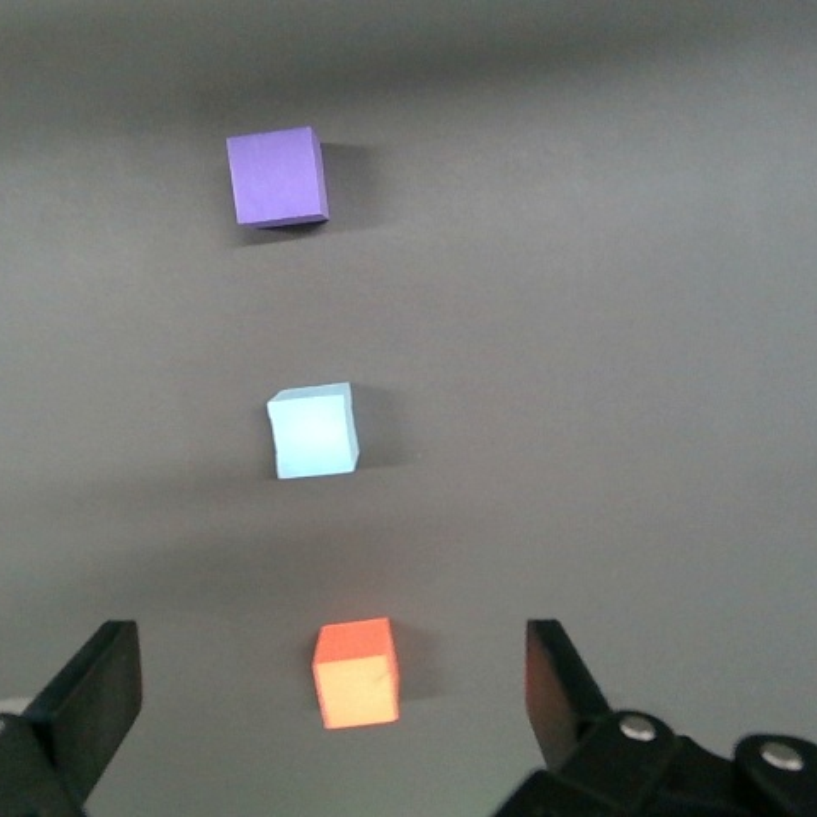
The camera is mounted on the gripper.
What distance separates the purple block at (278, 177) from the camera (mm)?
465 mm
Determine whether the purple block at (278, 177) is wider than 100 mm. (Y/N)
N
